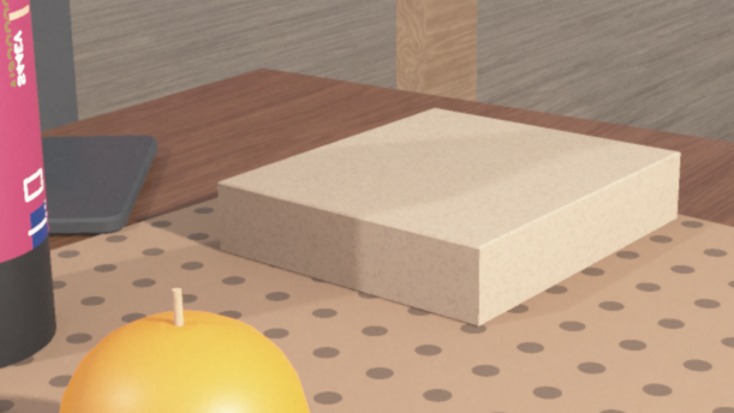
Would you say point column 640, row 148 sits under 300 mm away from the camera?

No

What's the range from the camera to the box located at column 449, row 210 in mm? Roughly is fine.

570

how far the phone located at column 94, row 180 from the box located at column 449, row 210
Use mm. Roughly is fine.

211

